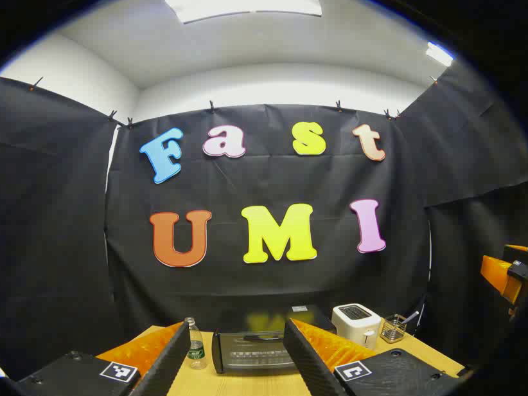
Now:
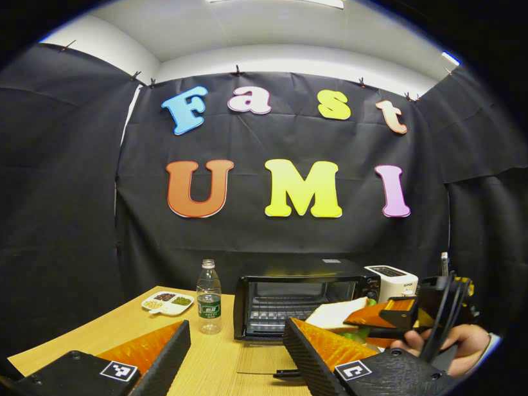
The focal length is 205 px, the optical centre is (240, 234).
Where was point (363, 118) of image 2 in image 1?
[339, 149]
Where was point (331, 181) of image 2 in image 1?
[305, 224]
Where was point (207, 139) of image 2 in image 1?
[185, 187]
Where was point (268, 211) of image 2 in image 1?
[246, 258]
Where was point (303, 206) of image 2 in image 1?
[279, 251]
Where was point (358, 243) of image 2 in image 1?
[334, 280]
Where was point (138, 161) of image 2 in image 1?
[123, 211]
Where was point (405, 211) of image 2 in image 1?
[380, 245]
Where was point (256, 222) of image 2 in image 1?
[236, 269]
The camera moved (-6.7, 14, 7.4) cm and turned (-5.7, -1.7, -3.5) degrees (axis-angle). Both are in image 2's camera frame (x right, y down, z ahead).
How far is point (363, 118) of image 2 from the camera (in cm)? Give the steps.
Match in image 1: (339, 149)
Lens distortion: too large to triangulate
Depth by eye ≈ 79.4 cm
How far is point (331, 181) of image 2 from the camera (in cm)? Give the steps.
Match in image 1: (305, 224)
Lens distortion: too large to triangulate
Depth by eye ≈ 84.1 cm
